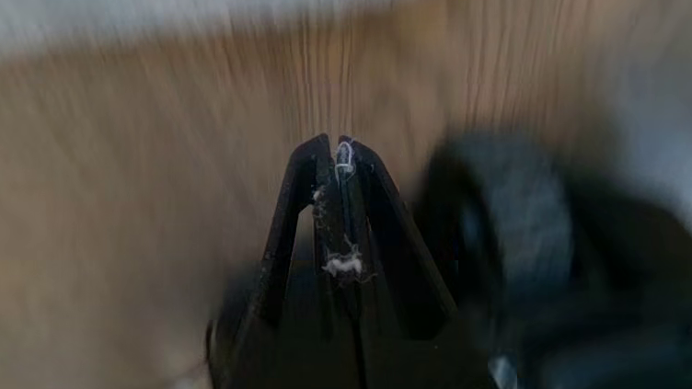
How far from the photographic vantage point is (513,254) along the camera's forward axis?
42.0 cm

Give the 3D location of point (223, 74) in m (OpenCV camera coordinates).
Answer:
(-0.082, -0.079, 0.387)

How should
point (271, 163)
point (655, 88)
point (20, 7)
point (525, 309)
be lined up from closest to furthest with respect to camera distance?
1. point (20, 7)
2. point (525, 309)
3. point (271, 163)
4. point (655, 88)

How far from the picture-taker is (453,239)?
463mm

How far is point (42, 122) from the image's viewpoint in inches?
14.48

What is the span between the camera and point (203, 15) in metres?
0.317

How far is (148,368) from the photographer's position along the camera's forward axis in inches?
29.55

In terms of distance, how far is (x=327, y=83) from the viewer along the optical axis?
1.401 ft

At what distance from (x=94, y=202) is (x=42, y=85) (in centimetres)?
12.9

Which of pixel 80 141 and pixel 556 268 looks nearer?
pixel 80 141

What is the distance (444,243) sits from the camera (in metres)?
0.476

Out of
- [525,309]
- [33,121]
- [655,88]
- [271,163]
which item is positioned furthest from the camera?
[655,88]

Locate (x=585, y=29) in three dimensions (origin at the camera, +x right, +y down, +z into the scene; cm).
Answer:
(17.9, -12.5, 47.1)

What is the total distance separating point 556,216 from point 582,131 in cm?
19.6

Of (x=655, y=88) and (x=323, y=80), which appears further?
(x=655, y=88)

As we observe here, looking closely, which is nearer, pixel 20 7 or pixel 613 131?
pixel 20 7

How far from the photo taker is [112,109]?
0.379 metres

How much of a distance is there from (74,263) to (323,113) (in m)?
0.263

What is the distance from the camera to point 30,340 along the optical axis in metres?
0.601

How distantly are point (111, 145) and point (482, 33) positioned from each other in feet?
0.904

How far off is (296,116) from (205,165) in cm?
8.2

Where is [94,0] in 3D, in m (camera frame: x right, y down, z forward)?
(-0.131, -0.101, 0.296)

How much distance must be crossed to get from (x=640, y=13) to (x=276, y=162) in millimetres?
300
